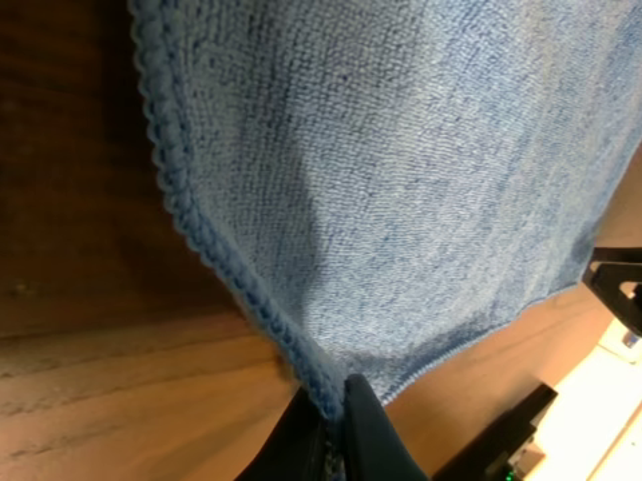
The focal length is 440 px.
[INFO] closer to viewer the spot at pixel (363, 217) vs the spot at pixel (7, 413): the spot at pixel (7, 413)
[INFO] sensor-to-spot at pixel (547, 170) distance: 18.0 cm
[INFO] proximity winner the spot at pixel (491, 211) vs the spot at pixel (607, 95): the spot at pixel (491, 211)
[INFO] lens-to-spot at pixel (490, 249) distance: 18.0 cm
[INFO] lens-to-spot at pixel (262, 148) distance: 8.3 cm
[INFO] the spot at pixel (490, 249) to the spot at pixel (262, 148) dist: 12.8 cm
